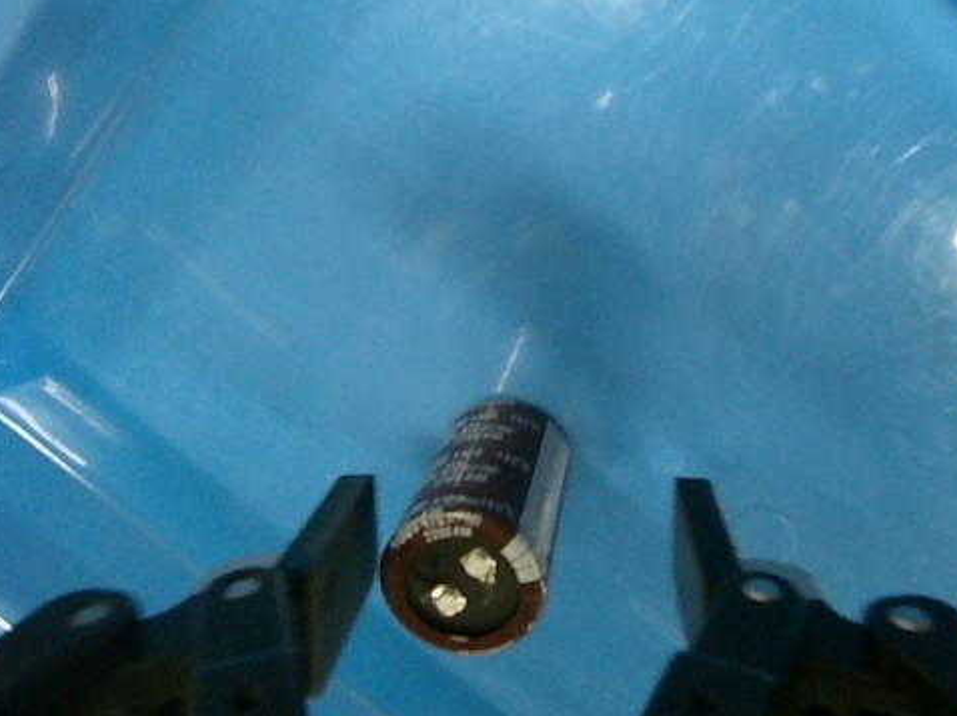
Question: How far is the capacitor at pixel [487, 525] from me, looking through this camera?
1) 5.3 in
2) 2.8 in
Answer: 1)

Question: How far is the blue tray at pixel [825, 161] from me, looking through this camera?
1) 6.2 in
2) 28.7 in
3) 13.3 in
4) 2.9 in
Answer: 1)

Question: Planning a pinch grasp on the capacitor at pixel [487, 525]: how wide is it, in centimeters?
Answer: 2.8 cm

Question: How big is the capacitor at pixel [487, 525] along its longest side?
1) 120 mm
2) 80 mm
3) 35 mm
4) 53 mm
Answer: 4)

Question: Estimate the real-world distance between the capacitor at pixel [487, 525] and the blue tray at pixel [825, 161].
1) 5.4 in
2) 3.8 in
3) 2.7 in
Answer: 2)

